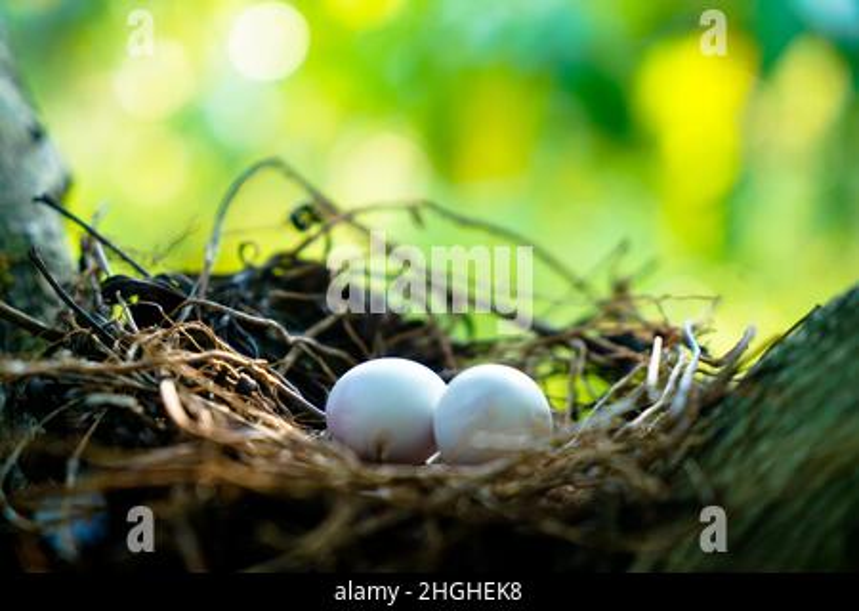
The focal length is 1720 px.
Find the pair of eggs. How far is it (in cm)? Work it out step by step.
Position in the image: (436, 413)
Edges: (327, 409), (550, 415)
Span in the image = sqrt((550 - 327)**2 + (415 - 409)**2) = 223 px
Physical span ~ 5.4 cm
Distance from the camera = focal length * physical span / span in the image = 1720 * 5.4 / 223 = 41.7 cm
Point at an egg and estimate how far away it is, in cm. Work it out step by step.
Position in the image: (386, 411)
Edges: (325, 411), (434, 409)
Span in the image = sqrt((434 - 325)**2 + (411 - 409)**2) = 109 px
Physical span ~ 2.7 cm
Distance from the camera = focal length * physical span / span in the image = 1720 * 2.7 / 109 = 42.6 cm
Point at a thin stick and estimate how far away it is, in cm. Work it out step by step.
Position in the image: (88, 230)
Edges: (37, 195), (149, 275)
Span in the image = sqrt((149 - 37)**2 + (275 - 195)**2) = 138 px
Physical span ~ 3.7 cm
Distance from the camera = focal length * physical span / span in the image = 1720 * 3.7 / 138 = 46.1 cm
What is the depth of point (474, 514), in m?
0.359
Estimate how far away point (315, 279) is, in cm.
52.9
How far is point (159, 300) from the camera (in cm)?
45.5
